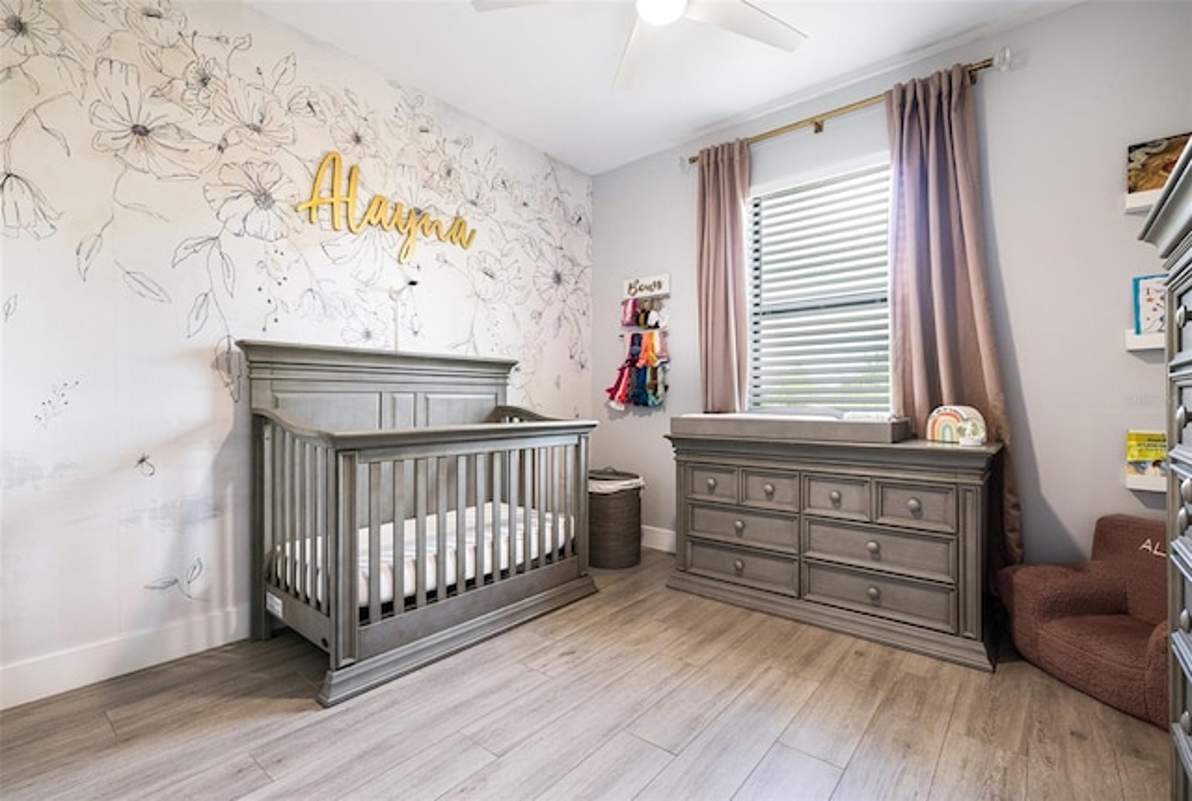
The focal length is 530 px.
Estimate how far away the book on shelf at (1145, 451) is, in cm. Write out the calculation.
Edges: (1143, 430), (1143, 472)
Actual size ≈ 15.4 cm
Size in the image = 472 - 430 = 42 px
Depth = focal length × actual size / size in the image = 530 × 15.4 / 42 = 194.3 cm
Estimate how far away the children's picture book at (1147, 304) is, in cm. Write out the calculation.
Edges: (1149, 274), (1149, 334)
Actual size ≈ 21.5 cm
Size in the image = 334 - 274 = 60 px
Depth = focal length × actual size / size in the image = 530 × 21.5 / 60 = 189.9 cm
